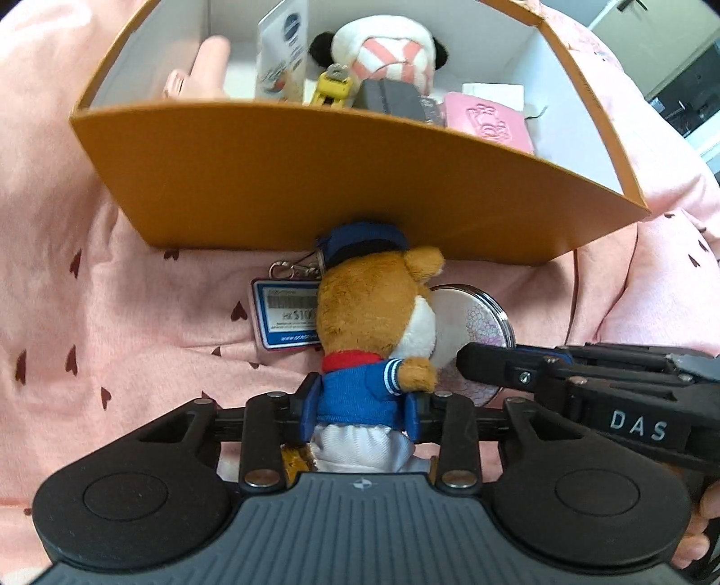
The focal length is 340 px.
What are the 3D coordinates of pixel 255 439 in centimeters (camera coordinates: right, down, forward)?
(-2.6, 3.4, 7.5)

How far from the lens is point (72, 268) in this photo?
0.131m

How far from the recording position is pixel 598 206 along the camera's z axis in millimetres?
149

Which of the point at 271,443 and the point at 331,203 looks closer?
the point at 271,443

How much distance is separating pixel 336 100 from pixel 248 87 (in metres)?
0.096

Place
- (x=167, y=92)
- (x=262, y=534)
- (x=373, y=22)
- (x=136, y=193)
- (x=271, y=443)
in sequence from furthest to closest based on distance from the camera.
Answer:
(x=373, y=22) > (x=167, y=92) > (x=136, y=193) > (x=271, y=443) > (x=262, y=534)

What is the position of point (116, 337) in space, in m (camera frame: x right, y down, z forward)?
(-0.134, 0.020, 0.148)

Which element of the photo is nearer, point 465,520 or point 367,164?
point 465,520

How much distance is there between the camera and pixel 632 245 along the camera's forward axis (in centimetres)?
23.2

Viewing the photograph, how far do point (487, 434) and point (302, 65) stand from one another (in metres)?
0.201

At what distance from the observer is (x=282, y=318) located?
17.5cm

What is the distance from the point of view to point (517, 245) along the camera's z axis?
20.5 centimetres

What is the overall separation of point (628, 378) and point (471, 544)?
98 millimetres

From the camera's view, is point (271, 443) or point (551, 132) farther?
point (551, 132)

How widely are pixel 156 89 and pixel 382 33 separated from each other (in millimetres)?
155

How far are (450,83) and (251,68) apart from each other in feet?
0.624

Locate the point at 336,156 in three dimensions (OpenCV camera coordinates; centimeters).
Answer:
(-0.9, -5.2, 11.3)

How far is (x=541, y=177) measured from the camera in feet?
0.413

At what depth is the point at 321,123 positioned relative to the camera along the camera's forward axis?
0.313 ft

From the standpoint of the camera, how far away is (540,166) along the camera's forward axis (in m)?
0.118

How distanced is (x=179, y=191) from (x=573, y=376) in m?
0.173

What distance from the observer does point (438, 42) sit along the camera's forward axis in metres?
0.230

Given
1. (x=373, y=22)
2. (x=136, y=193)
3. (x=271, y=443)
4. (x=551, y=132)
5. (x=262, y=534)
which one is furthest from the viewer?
(x=551, y=132)
